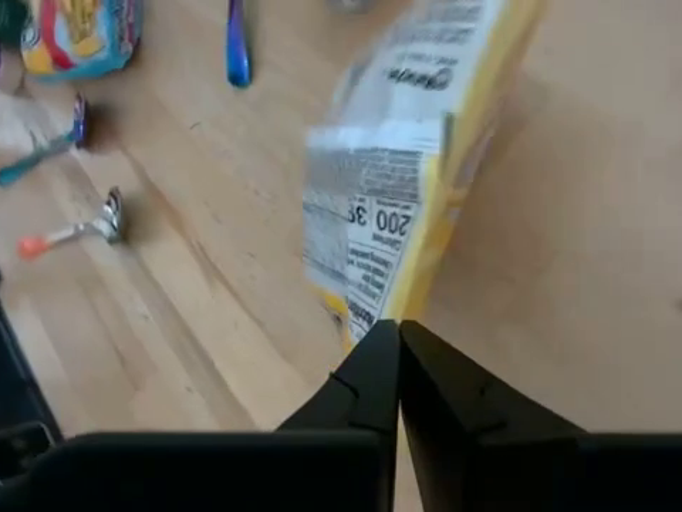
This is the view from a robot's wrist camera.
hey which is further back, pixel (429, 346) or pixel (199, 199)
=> pixel (199, 199)
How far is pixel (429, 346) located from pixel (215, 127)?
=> approx. 10.0 inches
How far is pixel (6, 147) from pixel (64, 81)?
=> approx. 4.7 inches
